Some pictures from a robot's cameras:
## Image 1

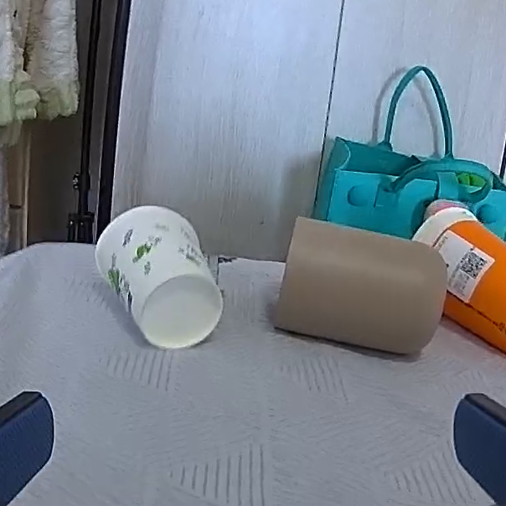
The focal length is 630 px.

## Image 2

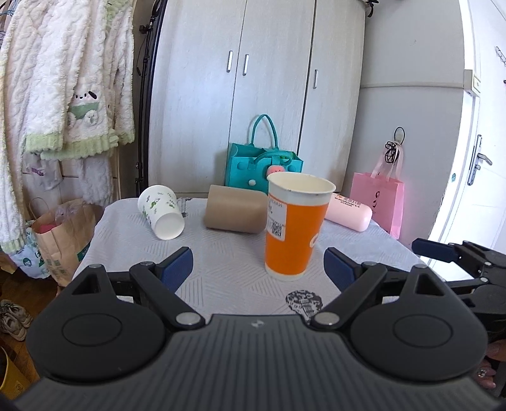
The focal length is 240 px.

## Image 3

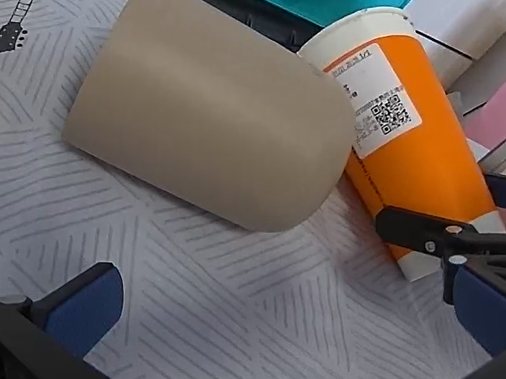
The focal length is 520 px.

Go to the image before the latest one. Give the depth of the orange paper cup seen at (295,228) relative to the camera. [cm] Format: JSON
{"answer_cm": 26.8}
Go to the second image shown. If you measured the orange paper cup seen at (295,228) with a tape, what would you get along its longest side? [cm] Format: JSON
{"answer_cm": 13.9}
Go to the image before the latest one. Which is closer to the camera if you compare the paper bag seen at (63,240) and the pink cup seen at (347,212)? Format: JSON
{"answer": "pink cup"}
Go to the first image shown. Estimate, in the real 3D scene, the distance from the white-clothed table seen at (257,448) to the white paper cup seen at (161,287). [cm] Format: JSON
{"answer_cm": 11.2}
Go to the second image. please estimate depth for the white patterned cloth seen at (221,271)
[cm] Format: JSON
{"answer_cm": 30.4}
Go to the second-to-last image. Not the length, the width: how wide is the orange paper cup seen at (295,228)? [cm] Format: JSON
{"answer_cm": 6.8}
